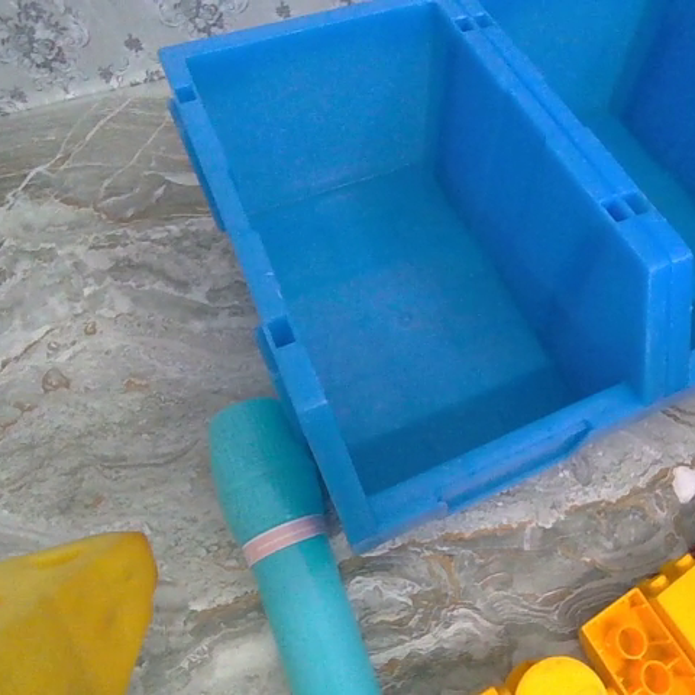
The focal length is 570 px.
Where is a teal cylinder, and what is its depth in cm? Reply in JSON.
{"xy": [283, 563], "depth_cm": 23.2}
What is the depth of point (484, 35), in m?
0.285
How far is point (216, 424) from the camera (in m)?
0.258
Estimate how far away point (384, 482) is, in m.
0.283
